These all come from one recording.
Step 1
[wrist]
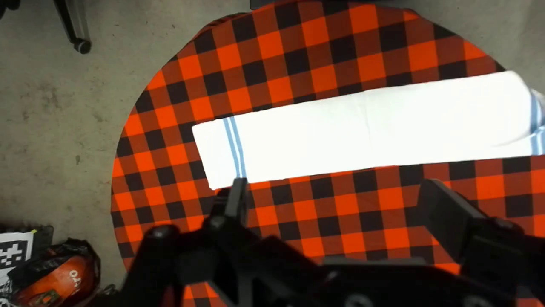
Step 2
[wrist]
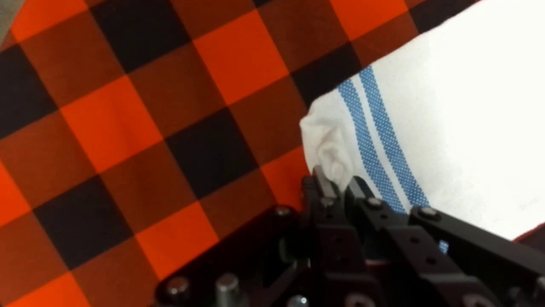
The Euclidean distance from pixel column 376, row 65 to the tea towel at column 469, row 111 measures 6.2cm.
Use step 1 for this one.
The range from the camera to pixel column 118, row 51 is 145.9cm.
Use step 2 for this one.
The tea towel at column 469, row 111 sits 18.3cm from the camera.
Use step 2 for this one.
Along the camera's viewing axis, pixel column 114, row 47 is 17.3cm out.
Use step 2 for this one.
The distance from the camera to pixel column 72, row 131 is 17.4cm.
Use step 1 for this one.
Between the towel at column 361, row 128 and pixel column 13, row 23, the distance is 185.1cm.
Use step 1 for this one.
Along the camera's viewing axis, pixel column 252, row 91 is 58.7cm out.
